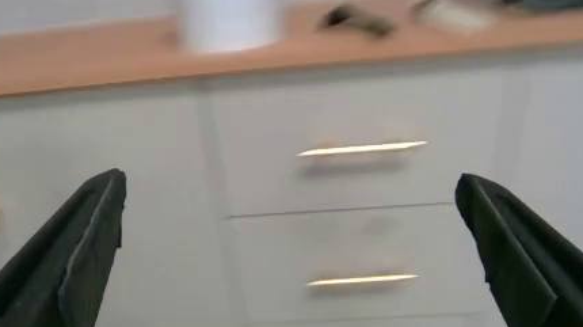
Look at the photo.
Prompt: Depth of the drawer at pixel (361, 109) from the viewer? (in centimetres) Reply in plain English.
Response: From where the picture was taken, the drawer at pixel (361, 109) is about 58.5 centimetres away.

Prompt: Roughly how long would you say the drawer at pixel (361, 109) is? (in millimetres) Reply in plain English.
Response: In the real world, the longest dimension of the drawer at pixel (361, 109) is about 374 millimetres.

